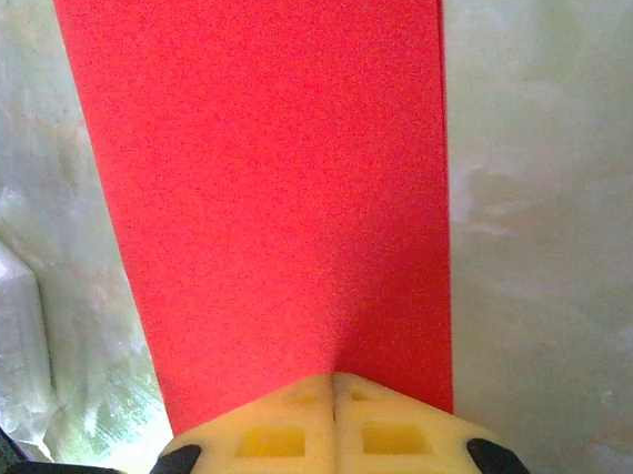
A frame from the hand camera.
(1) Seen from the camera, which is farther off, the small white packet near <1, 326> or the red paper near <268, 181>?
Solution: small white packet
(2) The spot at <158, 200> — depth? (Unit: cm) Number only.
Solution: 11.8
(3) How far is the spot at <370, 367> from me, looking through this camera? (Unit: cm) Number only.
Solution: 8.7
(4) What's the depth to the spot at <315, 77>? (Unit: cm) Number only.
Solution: 7.4
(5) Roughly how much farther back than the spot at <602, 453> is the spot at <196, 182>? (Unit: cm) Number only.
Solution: 4.1
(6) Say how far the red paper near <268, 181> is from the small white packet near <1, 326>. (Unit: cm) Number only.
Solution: 17.9
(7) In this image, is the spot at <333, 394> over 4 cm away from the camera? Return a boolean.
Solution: true
